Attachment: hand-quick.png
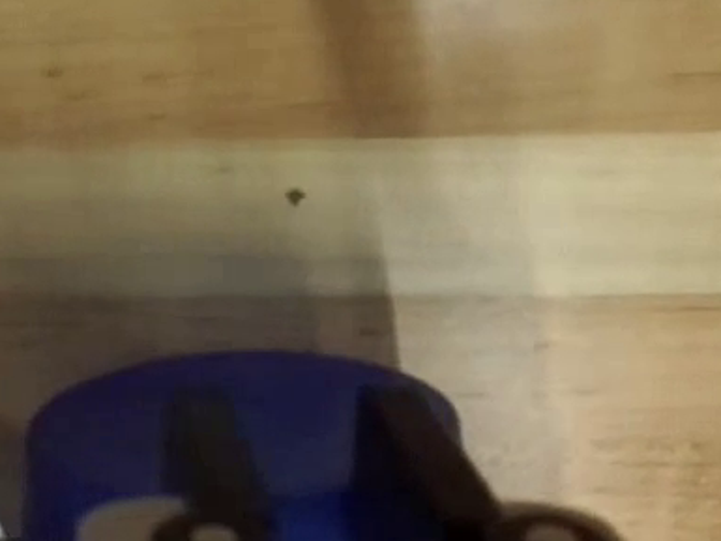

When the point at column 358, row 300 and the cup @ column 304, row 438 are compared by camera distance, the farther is the point at column 358, row 300.
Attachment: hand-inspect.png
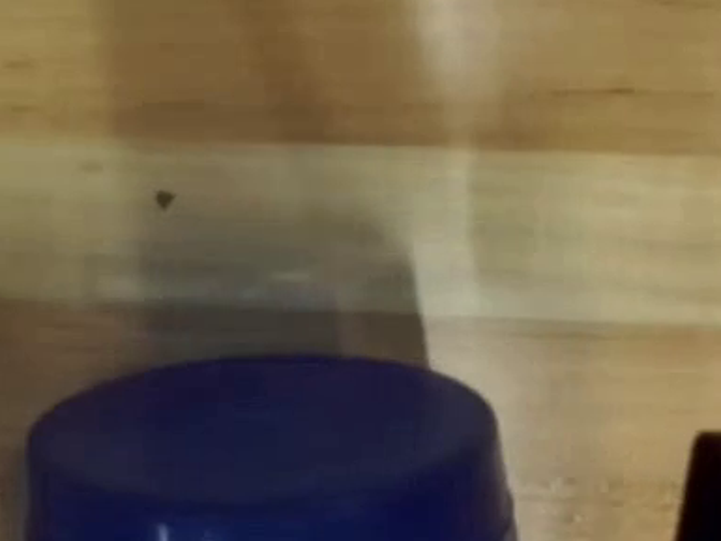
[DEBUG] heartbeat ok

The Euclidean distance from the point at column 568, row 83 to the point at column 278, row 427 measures seven centimetres.
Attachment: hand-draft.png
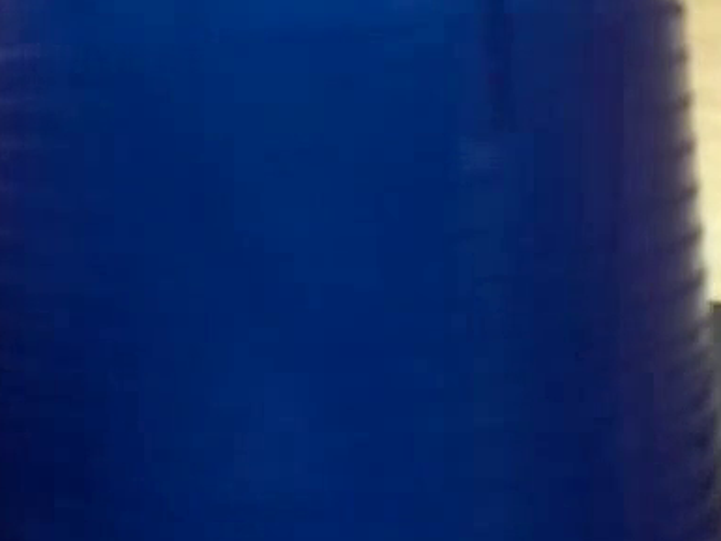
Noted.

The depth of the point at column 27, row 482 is twelve centimetres.
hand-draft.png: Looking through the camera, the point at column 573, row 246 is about eleven centimetres away.
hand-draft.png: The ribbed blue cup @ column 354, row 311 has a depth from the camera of eleven centimetres.
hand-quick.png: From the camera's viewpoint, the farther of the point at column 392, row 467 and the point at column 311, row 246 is the point at column 311, row 246.
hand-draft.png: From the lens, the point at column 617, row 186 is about twelve centimetres away.
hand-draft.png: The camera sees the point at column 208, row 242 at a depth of eleven centimetres.
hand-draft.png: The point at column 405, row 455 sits eleven centimetres from the camera.
